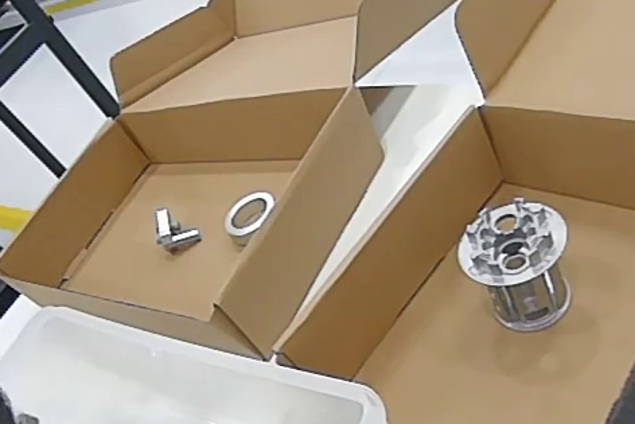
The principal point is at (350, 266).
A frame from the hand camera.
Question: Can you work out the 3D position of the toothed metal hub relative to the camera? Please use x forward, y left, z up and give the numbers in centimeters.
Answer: [33.2, -8.3, 1.5]

